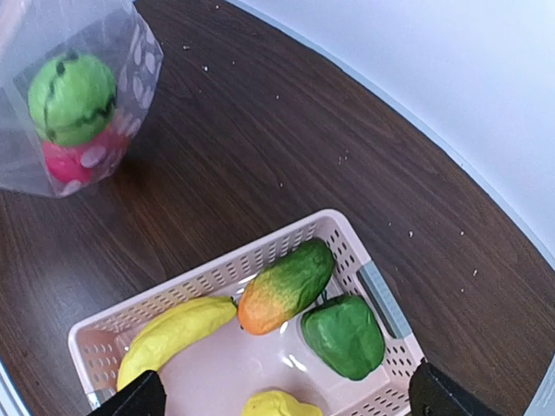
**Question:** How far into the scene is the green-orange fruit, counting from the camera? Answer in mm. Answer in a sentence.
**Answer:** Relative to the camera, the green-orange fruit sits at a depth of 296 mm.

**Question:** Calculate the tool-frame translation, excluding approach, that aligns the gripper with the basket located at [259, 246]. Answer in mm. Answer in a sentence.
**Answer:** The in-plane displacement from the gripper axis to the basket located at [259, 246] amounts to 23 mm to the left and 49 mm down.

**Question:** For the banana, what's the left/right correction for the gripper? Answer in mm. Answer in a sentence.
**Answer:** I need to move sideways to line up with the banana, and the move is 97 mm to the left.

